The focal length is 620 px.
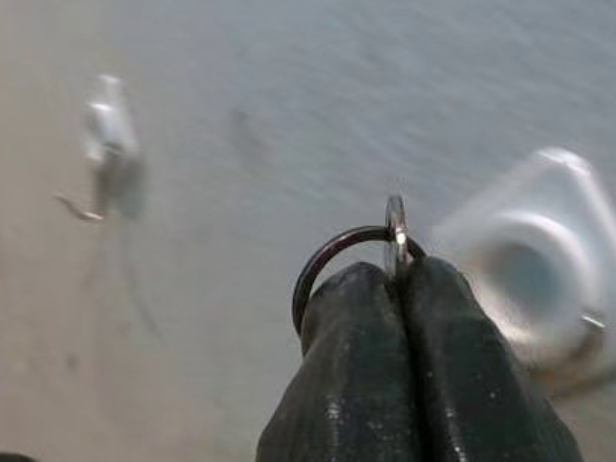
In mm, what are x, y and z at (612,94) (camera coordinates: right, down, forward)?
(56, -25, 110)

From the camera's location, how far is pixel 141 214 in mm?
279

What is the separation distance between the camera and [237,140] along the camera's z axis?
0.21 metres

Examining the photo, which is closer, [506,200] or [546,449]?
[546,449]

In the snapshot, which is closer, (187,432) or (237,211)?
(237,211)

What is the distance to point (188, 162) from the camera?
0.24 meters

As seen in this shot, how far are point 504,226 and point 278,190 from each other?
8.9 centimetres

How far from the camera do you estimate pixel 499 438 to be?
0.06 m

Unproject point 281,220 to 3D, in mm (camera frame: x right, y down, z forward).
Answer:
(-8, -3, 196)

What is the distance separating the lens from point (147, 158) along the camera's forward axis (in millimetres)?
267

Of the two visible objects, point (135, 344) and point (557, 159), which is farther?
point (135, 344)

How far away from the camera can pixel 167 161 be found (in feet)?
0.83

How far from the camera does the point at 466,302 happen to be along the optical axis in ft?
0.30

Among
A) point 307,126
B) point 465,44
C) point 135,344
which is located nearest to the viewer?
point 465,44

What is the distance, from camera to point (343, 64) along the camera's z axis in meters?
0.17

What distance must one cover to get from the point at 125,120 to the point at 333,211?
141 mm

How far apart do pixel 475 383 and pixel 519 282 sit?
6.4cm

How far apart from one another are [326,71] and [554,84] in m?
0.07

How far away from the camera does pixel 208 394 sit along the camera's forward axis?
0.25 m

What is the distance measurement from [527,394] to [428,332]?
0.01 metres

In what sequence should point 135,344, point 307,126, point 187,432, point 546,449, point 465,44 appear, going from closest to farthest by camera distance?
point 546,449 → point 465,44 → point 307,126 → point 187,432 → point 135,344

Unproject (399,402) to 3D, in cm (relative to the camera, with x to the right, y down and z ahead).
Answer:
(1.0, 1.8, 6.2)

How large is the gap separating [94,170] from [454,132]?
20.3 centimetres
